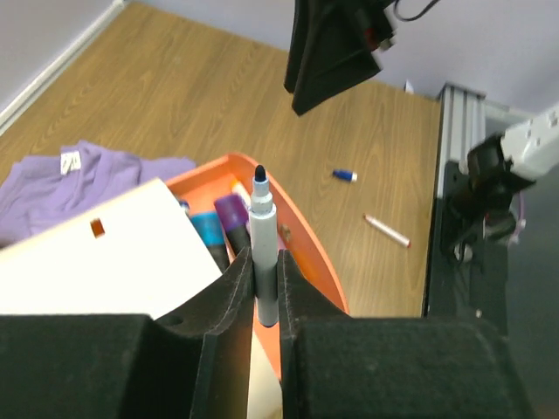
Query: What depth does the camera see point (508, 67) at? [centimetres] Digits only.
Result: 67.3
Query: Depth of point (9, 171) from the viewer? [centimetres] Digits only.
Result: 50.8
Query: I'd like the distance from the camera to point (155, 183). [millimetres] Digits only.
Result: 272
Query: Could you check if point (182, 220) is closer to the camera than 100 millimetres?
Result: no
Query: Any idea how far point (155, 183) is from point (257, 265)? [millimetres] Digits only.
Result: 178
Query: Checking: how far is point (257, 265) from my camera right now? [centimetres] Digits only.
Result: 12.7
